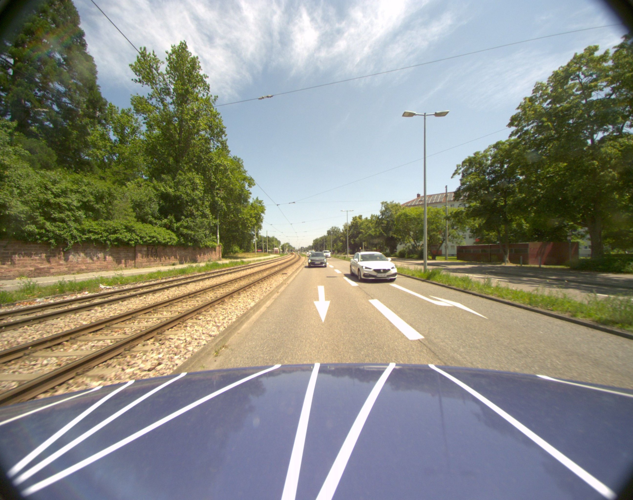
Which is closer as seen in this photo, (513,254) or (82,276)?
(82,276)

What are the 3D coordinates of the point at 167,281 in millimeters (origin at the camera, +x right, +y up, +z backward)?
(-8670, -1690, -12826)

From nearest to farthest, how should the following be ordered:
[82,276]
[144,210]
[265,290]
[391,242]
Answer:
[265,290]
[82,276]
[144,210]
[391,242]

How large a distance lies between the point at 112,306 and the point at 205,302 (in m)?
2.41

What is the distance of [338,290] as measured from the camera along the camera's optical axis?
31.1ft

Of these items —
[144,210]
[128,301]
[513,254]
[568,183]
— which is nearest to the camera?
[128,301]

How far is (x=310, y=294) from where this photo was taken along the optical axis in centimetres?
857

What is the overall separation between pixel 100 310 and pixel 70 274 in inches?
447

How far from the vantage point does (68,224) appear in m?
13.1

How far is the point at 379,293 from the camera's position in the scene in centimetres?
874

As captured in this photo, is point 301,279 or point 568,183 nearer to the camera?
point 301,279

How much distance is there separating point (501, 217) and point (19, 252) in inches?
1383

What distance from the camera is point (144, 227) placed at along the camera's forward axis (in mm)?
18715

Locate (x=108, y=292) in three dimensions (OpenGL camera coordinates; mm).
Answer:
(-8780, -1680, -9331)

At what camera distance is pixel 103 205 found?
15.3 m

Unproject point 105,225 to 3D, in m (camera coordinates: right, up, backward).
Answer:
(-14.13, 1.82, -14.83)

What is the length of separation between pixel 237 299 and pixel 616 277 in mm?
19986

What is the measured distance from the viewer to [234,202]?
141 ft

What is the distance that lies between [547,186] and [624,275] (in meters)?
7.50

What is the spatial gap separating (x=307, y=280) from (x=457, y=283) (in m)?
7.26

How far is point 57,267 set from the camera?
12.6 meters

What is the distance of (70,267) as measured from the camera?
13307 millimetres
